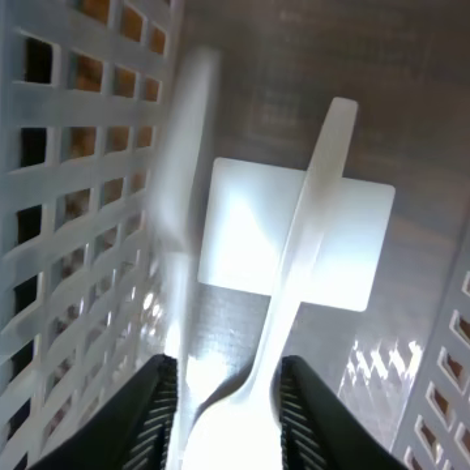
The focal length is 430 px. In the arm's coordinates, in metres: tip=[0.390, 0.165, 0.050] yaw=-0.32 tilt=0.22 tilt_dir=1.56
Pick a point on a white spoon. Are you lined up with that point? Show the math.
White spoon: at (234, 438)
Where the gripper would land: (237, 296)
Error right in the picture: about 0.000 m
Error up in the picture: about -0.059 m
Picture right, in the arm's axes = (cos(yaw), sin(yaw)) = (cos(-0.32), sin(-0.32)) = (0.949, -0.315)
Picture up, in the arm's axes = (-sin(yaw), cos(yaw)) = (0.315, 0.949)
Move = error right * picture right + error up * picture up = 0.000 * (0.949, -0.315) + (-0.059) * (0.315, 0.949) = (-0.019, -0.056) m
Target = tip + move = (0.390, 0.165) + (-0.019, -0.056) = (0.371, 0.109) m
Length of the move = sqrt((-0.019)^2 + (-0.056)^2) = 0.059 m
Lined up (within 0.02 m)? 0.059 >= 0.02, so no
